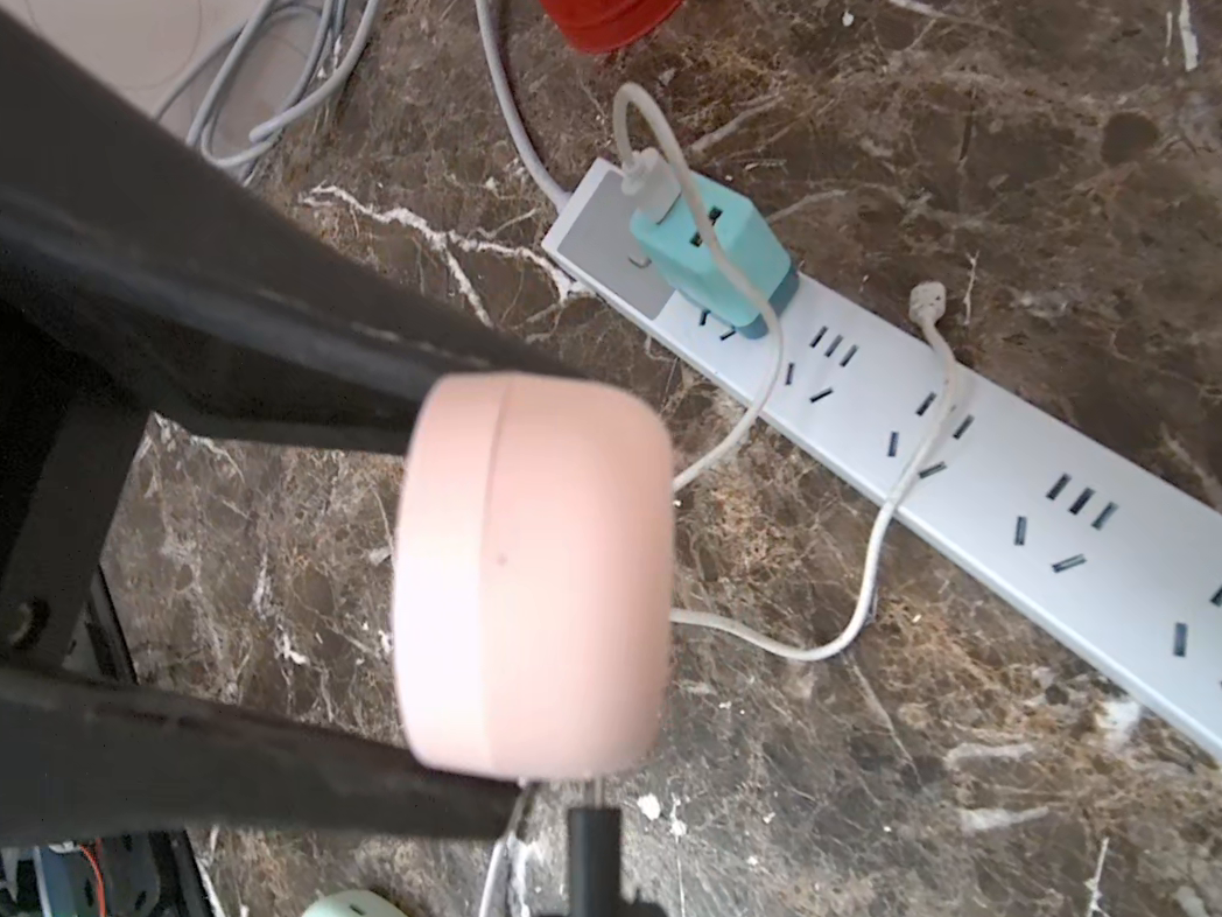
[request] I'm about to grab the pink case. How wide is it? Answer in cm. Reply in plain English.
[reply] The real width of the pink case is roughly 2.6 cm.
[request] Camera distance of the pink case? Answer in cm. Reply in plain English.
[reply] In this image, the depth of the pink case is roughly 7.1 cm.
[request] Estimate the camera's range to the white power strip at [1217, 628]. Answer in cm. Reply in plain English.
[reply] From the viewpoint of this photo, the white power strip at [1217, 628] is 18.3 cm away.
